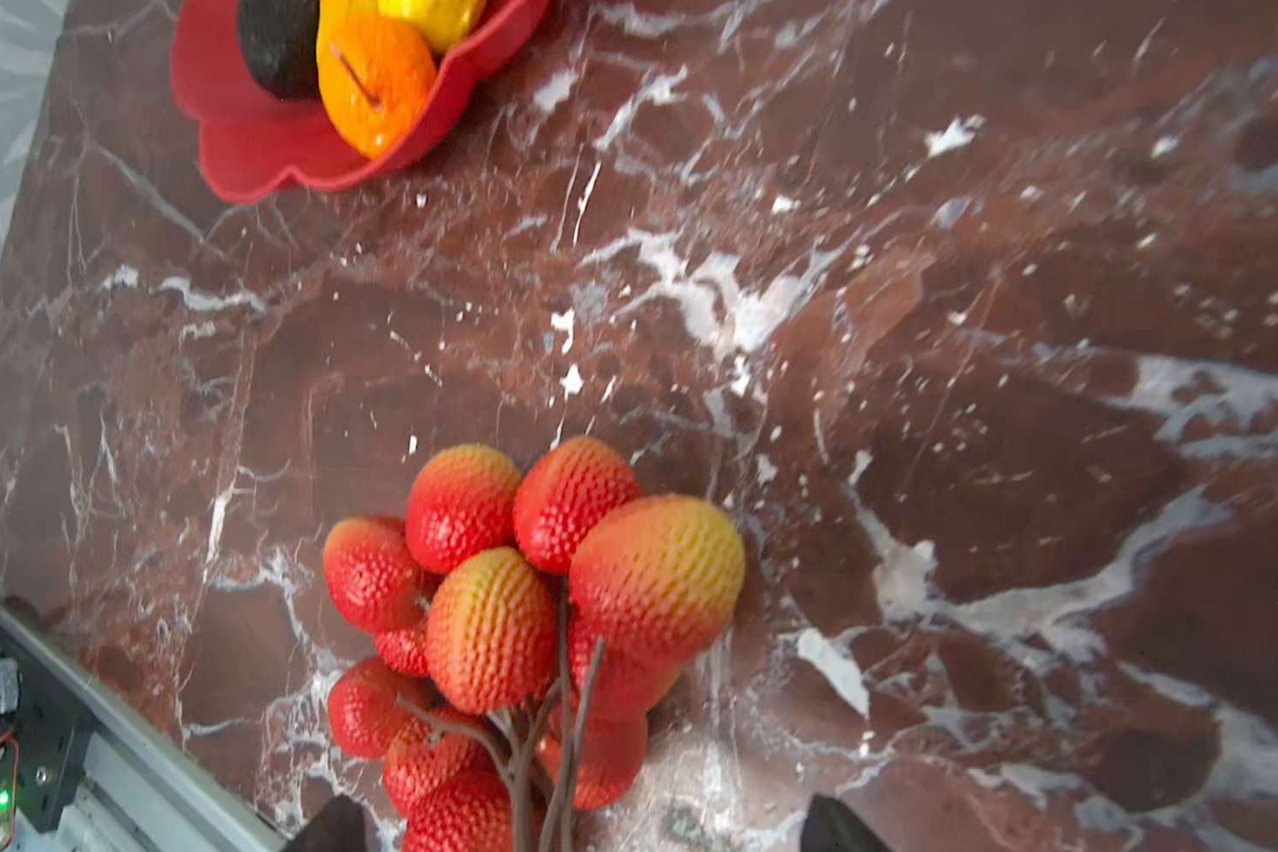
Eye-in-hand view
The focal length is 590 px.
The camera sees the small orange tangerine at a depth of 230 mm.
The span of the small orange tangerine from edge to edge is 48 mm.
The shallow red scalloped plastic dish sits 303 mm from the camera.
